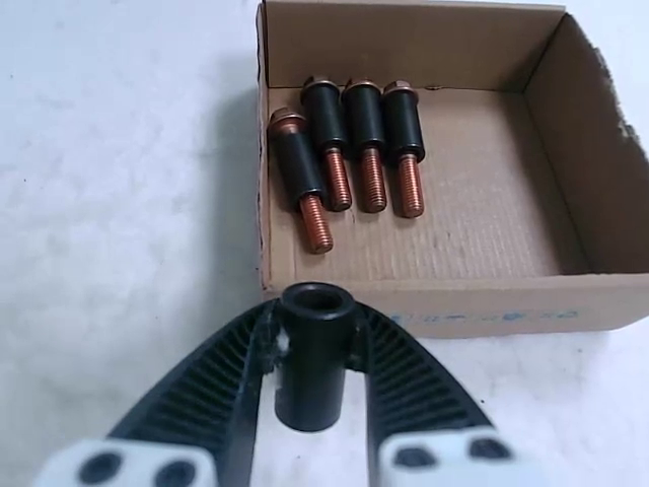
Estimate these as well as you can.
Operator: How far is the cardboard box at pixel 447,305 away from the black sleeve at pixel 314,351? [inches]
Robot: 2.3 in
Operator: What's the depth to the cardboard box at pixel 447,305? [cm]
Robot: 15.7 cm
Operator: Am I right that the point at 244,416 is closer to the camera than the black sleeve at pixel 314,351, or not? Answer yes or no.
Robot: Yes
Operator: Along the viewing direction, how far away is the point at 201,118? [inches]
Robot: 9.3 in
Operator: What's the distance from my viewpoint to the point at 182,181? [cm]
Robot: 21.7 cm
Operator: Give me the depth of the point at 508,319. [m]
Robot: 0.173 m
